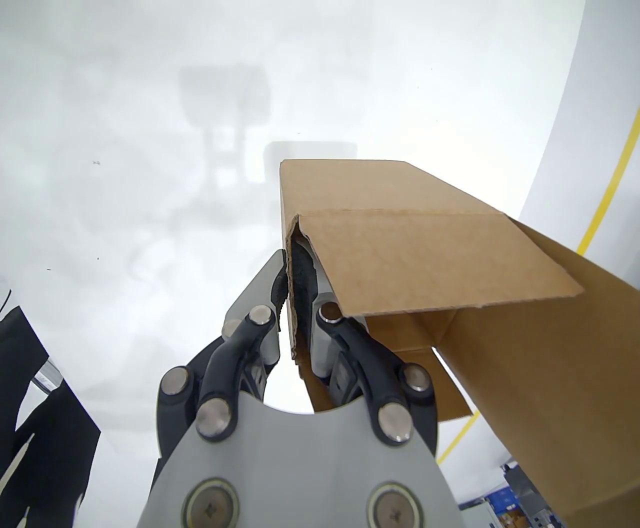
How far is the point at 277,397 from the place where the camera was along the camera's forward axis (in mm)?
371

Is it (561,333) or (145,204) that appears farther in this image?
(145,204)

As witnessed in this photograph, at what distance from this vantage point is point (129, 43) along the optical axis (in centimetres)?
16.1

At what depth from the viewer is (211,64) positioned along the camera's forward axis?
0.177 m

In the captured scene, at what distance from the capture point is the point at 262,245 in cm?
25.3

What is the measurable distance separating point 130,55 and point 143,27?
0.073 feet

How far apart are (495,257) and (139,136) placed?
251 millimetres

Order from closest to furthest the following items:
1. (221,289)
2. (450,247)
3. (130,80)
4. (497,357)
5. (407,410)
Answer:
(407,410), (450,247), (497,357), (130,80), (221,289)

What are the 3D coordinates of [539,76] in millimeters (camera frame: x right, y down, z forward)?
(232, -182, 210)

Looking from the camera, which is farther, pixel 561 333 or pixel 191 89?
pixel 191 89

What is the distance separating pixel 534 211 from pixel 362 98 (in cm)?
141.1

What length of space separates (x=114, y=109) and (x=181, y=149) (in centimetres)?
5.5

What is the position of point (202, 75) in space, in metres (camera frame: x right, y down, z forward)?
(-0.082, -0.142, 0.179)

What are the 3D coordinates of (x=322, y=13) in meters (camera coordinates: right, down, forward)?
(0.011, -0.189, 0.172)

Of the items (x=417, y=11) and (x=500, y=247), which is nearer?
(x=500, y=247)

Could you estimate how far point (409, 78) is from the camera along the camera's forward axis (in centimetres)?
20.1

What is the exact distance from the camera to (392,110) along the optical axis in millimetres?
212

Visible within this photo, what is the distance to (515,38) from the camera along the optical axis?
0.194m

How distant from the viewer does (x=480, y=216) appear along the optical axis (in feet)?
0.301

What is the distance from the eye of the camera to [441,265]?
0.233ft

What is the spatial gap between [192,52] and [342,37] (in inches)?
4.63

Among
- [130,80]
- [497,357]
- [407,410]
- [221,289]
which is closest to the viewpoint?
[407,410]
